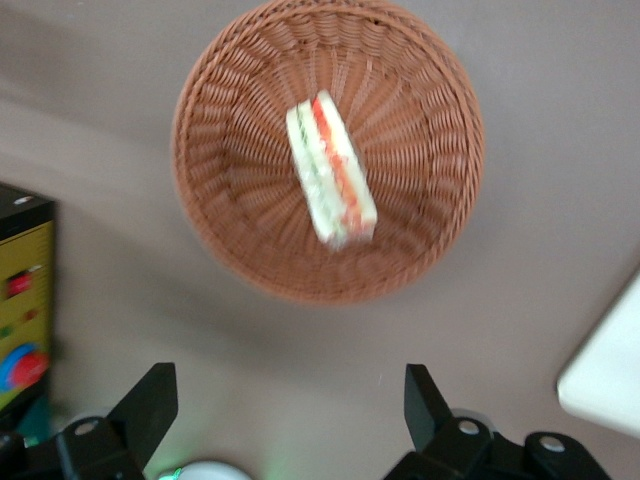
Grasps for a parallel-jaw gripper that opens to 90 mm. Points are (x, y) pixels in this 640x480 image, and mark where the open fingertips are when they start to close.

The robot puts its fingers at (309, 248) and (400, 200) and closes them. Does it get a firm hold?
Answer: Yes

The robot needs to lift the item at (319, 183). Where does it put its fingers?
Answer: [[315, 237], [386, 198]]

